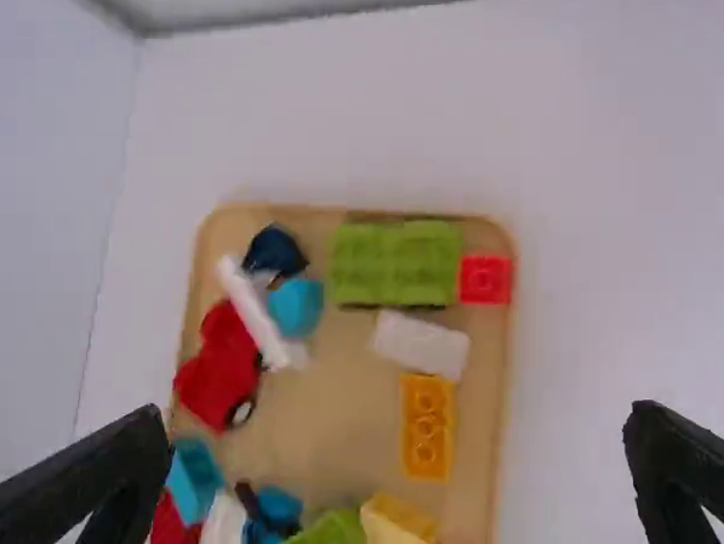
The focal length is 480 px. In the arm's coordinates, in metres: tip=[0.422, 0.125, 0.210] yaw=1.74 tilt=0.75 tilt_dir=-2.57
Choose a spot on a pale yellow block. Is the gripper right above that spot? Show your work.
Pale yellow block: pixel (398, 519)
Spot straight below the gripper: (522, 383)
Gap right in the picture ≈ -0.079 m
Gap up in the picture ≈ -0.084 m
Picture right, in the arm's axes = (cos(yaw), sin(yaw)) = (cos(1.74), sin(1.74)) = (-0.168, 0.986)
Picture up, in the arm's axes = (-sin(yaw), cos(yaw)) = (-0.986, -0.168)
Move = gap right × picture right + gap up × picture up = -0.079 × (-0.168, 0.986) + (-0.084) × (-0.986, -0.168) = (0.096, -0.064) m
Goal = tip + move = (0.422, 0.125) + (0.096, -0.064) = (0.518, 0.061) m
Distance to move = √(0.096² + (-0.064)²) = 0.115 m
Lined up (within 0.02 m)? 0.115 ≥ 0.02, so no
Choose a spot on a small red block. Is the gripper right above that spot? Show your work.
Small red block: pixel (485, 278)
Spot straight below the gripper: (522, 383)
Gap right in the picture ≈ -0.016 m
Gap up in the picture ≈ 0.067 m
Picture right, in the arm's axes = (cos(yaw), sin(yaw)) = (cos(1.74), sin(1.74)) = (-0.168, 0.986)
Picture up, in the arm's axes = (-sin(yaw), cos(yaw)) = (-0.986, -0.168)
Move = gap right × picture right + gap up × picture up = -0.016 × (-0.168, 0.986) + 0.067 × (-0.986, -0.168) = (-0.063, -0.027) m
Goal = tip + move = (0.422, 0.125) + (-0.063, -0.027) = (0.359, 0.098) m
Distance to move = √((-0.063)² + (-0.027)²) = 0.069 m
Lined up (within 0.02 m)? 0.069 ≥ 0.02, so no
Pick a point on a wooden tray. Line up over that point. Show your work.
Wooden tray: pixel (342, 429)
Spot straight below the gripper: (522, 383)
Gap right in the picture ≈ -0.130 m
Gap up in the picture ≈ -0.034 m
Picture right, in the arm's axes = (cos(yaw), sin(yaw)) = (cos(1.74), sin(1.74)) = (-0.168, 0.986)
Picture up, in the arm's axes = (-sin(yaw), cos(yaw)) = (-0.986, -0.168)
Move = gap right × picture right + gap up × picture up = -0.130 × (-0.168, 0.986) + (-0.034) × (-0.986, -0.168) = (0.055, -0.122) m
Goal = tip + move = (0.422, 0.125) + (0.055, -0.122) = (0.477, 0.003) m
Distance to move = √(0.055² + (-0.122)²) = 0.134 m
Lined up to begin with (within 0.02 m)? 0.134 ≥ 0.02, so no
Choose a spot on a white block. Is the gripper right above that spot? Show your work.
White block: pixel (418, 344)
Spot straight below the gripper: (522, 383)
Gap right in the picture ≈ -0.065 m
Gap up in the picture ≈ 0.026 m
Picture right, in the arm's axes = (cos(yaw), sin(yaw)) = (cos(1.74), sin(1.74)) = (-0.168, 0.986)
Picture up, in the arm's axes = (-sin(yaw), cos(yaw)) = (-0.986, -0.168)
Move = gap right × picture right + gap up × picture up = -0.065 × (-0.168, 0.986) + 0.026 × (-0.986, -0.168) = (-0.015, -0.068) m
Goal = tip + move = (0.422, 0.125) + (-0.015, -0.068) = (0.407, 0.057) m
Distance to move = √((-0.015)² + (-0.068)²) = 0.070 m
Lined up (within 0.02 m)? 0.070 ≥ 0.02, so no
